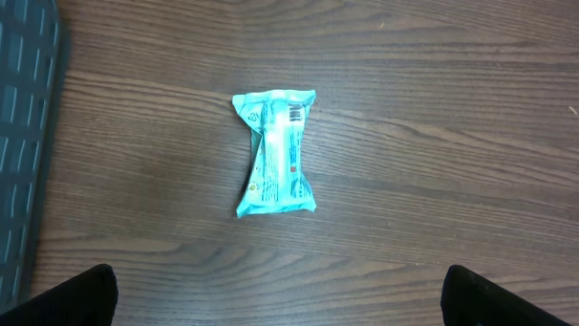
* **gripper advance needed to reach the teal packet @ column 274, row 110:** 229 mm
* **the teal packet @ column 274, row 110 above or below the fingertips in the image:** above
